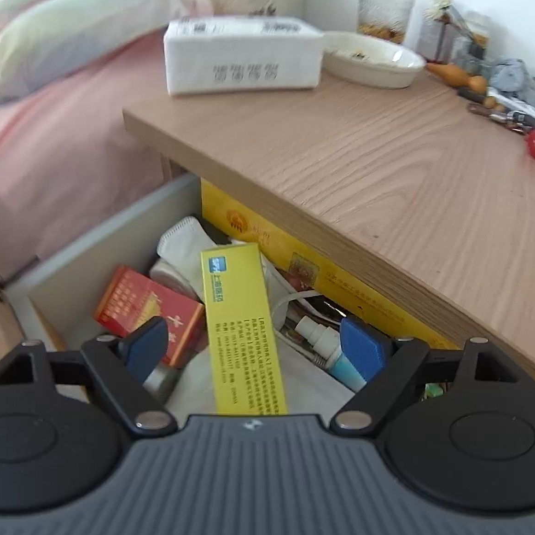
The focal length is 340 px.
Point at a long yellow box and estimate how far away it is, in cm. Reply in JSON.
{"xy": [240, 323], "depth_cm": 20.5}
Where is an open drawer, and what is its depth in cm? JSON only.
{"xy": [83, 273], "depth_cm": 25.8}
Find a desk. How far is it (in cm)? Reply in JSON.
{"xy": [386, 176], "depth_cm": 20.3}
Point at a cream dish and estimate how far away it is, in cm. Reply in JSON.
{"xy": [372, 63], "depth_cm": 28.9}
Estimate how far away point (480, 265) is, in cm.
15.5
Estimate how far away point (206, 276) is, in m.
0.222
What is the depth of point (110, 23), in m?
0.333
